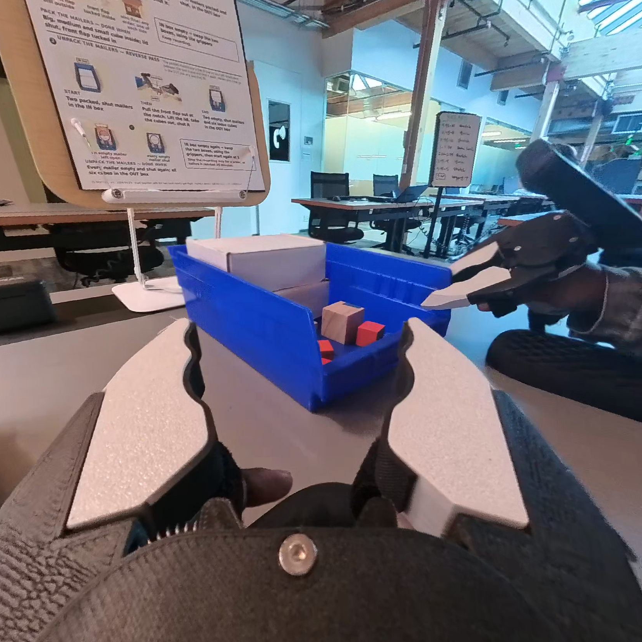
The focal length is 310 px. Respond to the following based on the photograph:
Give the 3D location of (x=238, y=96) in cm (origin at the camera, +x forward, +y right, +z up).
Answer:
(53.4, -13.8, 37.0)

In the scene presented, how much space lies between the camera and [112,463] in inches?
2.47

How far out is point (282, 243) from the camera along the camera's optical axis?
416 mm

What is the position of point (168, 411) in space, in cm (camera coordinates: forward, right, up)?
(7.6, -3.9, -2.3)

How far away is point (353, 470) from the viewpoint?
218 millimetres

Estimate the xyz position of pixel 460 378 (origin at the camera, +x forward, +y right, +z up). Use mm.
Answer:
(92, 40, -17)

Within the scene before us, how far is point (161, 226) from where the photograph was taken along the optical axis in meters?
1.620

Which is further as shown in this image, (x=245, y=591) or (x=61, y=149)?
(x=61, y=149)

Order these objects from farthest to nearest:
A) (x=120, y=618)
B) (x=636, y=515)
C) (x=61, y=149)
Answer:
(x=61, y=149) → (x=636, y=515) → (x=120, y=618)

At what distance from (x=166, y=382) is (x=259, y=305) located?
0.192 meters

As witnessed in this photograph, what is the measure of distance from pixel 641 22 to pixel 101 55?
8382 millimetres

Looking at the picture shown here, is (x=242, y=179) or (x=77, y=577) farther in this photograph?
(x=242, y=179)

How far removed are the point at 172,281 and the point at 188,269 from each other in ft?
0.778

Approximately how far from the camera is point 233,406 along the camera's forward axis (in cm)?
27.2

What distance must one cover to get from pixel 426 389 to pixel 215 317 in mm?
313

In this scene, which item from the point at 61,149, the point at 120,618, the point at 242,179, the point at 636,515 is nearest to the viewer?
the point at 120,618

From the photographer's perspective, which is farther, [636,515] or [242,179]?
[242,179]

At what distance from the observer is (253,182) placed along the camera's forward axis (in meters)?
0.562

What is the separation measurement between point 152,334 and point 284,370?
0.219 metres

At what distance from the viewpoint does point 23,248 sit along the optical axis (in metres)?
1.358

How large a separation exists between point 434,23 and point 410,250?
2.620 meters

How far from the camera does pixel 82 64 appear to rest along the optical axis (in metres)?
0.394

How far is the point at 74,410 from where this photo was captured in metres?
0.253
